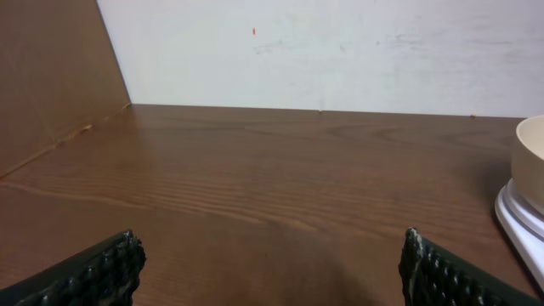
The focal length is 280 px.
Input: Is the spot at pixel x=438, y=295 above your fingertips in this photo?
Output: No.
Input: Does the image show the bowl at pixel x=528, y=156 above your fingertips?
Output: Yes.
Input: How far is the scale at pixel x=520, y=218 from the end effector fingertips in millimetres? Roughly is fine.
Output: approx 305mm
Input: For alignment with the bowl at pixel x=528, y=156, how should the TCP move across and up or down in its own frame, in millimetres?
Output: The gripper should go 232mm right and 41mm down.
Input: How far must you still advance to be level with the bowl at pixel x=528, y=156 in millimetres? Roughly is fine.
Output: It's 152mm.
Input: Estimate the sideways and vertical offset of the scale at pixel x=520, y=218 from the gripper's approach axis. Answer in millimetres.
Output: You'd move 246mm right and 106mm down.
